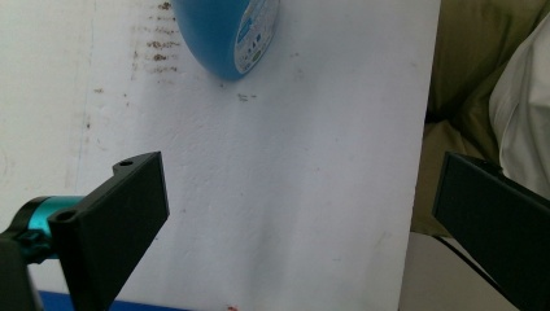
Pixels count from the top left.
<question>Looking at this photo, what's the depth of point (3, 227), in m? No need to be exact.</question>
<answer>Approx. 0.24 metres.</answer>
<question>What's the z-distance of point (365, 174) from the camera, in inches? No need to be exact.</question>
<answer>Approx. 10 inches.</answer>
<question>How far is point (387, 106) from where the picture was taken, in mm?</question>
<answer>Approx. 249 millimetres.</answer>
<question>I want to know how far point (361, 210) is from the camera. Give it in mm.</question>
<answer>Approx. 249 millimetres.</answer>
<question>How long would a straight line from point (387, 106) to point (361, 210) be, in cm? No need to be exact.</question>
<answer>Approx. 9 centimetres.</answer>
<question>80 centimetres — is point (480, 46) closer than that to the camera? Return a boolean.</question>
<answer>True</answer>
